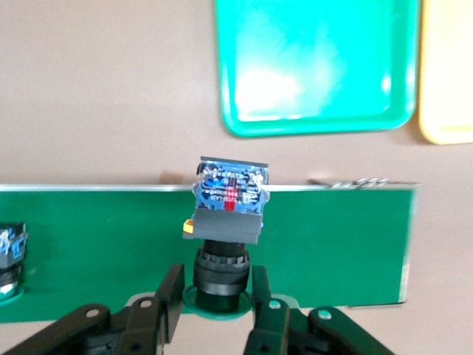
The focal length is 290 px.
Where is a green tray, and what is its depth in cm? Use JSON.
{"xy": [309, 66], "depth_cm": 37.3}
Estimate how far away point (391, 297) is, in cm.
36.3
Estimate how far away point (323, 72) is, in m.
0.377
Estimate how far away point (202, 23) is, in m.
0.353
